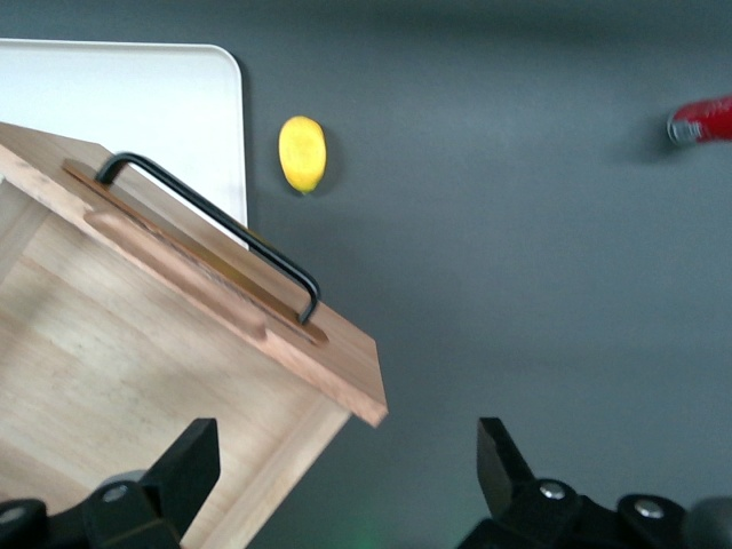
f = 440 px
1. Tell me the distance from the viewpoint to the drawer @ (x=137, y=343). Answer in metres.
0.343 m
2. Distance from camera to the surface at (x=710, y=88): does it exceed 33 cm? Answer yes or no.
yes
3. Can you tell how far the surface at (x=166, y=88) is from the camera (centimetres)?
51.3 cm
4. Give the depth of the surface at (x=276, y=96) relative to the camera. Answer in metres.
0.522 m
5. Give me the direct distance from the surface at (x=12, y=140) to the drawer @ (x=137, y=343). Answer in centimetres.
16.3 cm
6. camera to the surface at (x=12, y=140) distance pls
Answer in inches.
9.8 in
